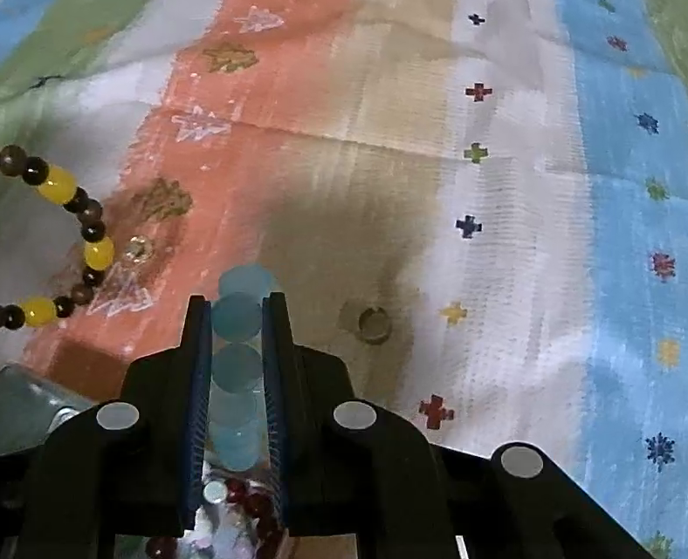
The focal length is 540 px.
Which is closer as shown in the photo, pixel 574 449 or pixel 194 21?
pixel 574 449

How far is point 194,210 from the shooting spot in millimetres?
324

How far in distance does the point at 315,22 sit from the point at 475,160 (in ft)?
0.624

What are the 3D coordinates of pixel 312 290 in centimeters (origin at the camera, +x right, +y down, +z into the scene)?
(-1.8, 0.6, 30.2)

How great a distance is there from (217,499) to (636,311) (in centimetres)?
25.5

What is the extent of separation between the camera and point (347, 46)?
0.398m

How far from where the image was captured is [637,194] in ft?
1.090

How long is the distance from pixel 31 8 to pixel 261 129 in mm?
324

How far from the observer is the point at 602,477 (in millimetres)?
252

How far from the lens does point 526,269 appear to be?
0.309m

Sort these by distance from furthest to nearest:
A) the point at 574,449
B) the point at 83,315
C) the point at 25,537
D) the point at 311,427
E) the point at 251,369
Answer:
the point at 83,315 > the point at 574,449 > the point at 251,369 > the point at 311,427 > the point at 25,537

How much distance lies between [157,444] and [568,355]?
26.0 cm

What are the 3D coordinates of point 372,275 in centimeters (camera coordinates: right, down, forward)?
(1.6, -0.2, 30.9)

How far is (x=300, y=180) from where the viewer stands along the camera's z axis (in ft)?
1.108

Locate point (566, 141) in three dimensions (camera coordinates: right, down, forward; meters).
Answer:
(0.161, -0.090, 0.351)

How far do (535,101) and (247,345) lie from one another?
327 millimetres

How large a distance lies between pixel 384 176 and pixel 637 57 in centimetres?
29.0

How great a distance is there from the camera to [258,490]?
0.792 feet

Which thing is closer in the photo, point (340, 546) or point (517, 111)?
point (340, 546)

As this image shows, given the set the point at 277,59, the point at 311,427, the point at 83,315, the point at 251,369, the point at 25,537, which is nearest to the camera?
the point at 25,537

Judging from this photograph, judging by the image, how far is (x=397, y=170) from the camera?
1.124 feet

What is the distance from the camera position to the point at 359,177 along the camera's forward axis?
1.116ft
